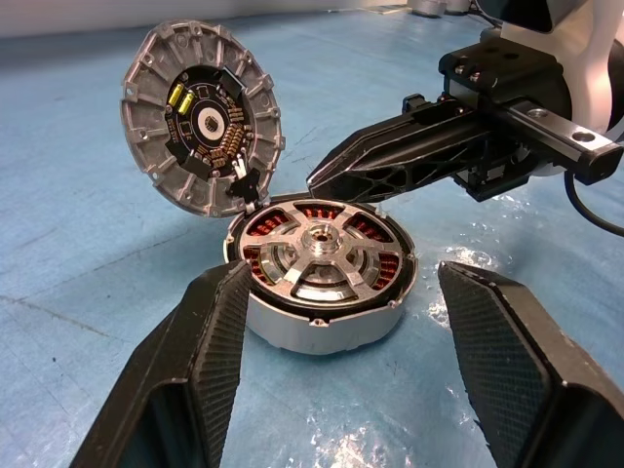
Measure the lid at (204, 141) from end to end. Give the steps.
Physical span ≈ 8.8 cm
Endpoints: (185, 20), (217, 216)
Apparent span = √((217 - 185)² + (216 - 20)²) = 199 px
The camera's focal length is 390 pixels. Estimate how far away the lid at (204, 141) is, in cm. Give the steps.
Distance from the camera = focal length · physical span / apparent span = 390 · 8.8 / 199 = 17.2 cm
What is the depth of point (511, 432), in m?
0.070
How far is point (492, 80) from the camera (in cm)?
14.3
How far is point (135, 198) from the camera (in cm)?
25.3
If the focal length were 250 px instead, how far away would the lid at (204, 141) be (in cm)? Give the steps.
Distance from the camera = focal length · physical span / apparent span = 250 · 8.8 / 199 = 11.1 cm
